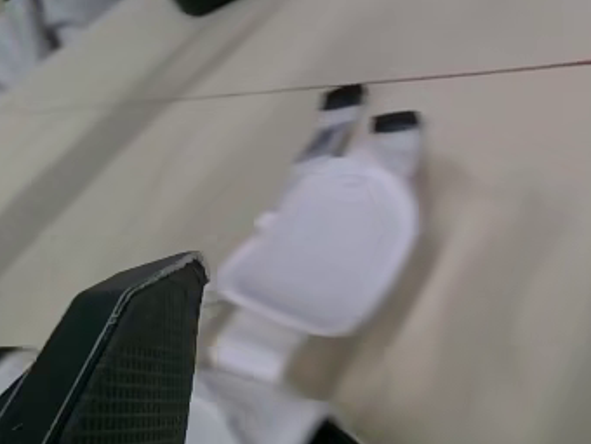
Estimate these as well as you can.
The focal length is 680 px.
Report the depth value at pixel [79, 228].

Approximately 40.8 cm.

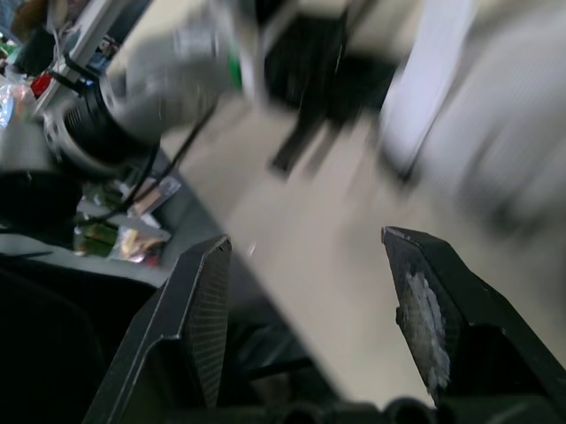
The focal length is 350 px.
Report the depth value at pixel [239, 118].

Approximately 30.4 cm.

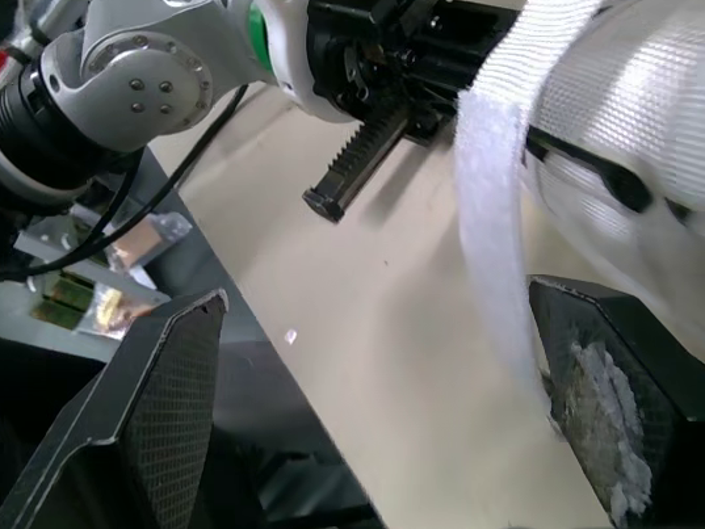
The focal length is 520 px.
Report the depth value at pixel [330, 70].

Approximately 16.7 cm.

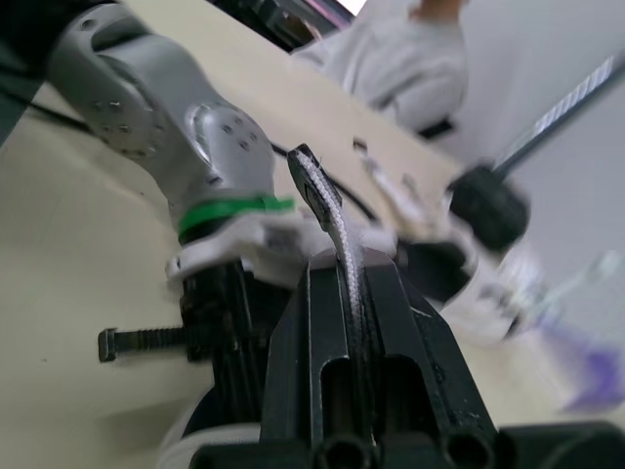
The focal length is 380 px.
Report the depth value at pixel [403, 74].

Approximately 93.0 cm.

